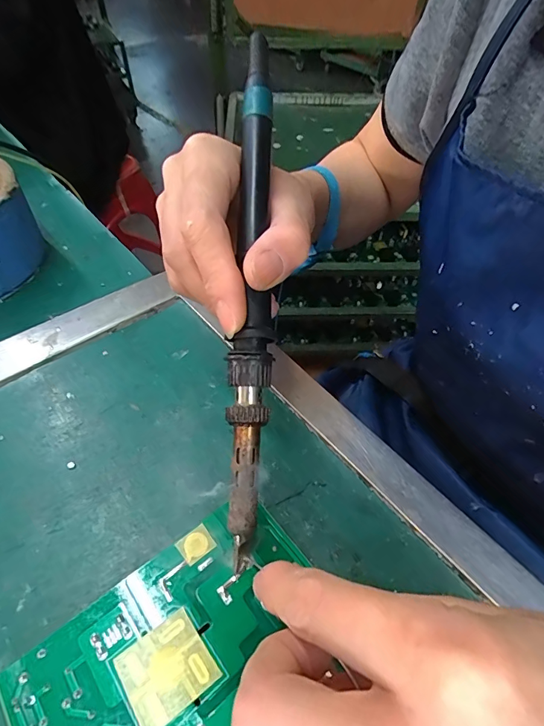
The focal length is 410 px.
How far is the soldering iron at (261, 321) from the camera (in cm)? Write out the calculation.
Edges: (267, 47), (240, 575)
True size parallel to the image plane ≈ 22.9 cm
Apparent size = √((267 - 240)² + (575 - 47)²) = 529 px
Depth = focal length · true size / apparent size = 410 · 22.9 / 529 = 17.7 cm
